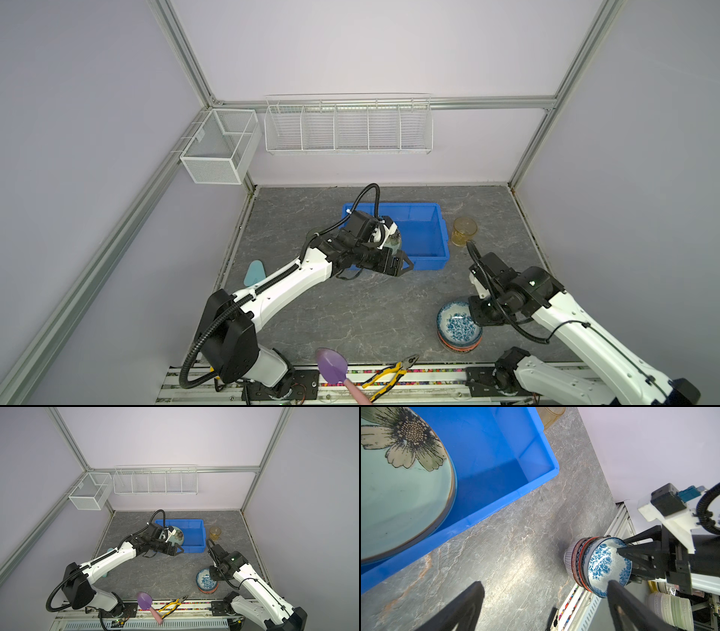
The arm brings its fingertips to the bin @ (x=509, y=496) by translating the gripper 46mm left, 31mm up and 111mm forward.
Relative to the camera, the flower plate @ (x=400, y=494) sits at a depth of 162mm.
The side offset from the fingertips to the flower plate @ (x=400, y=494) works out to 181mm left.
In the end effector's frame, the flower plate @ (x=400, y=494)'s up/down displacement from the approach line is 39mm up.
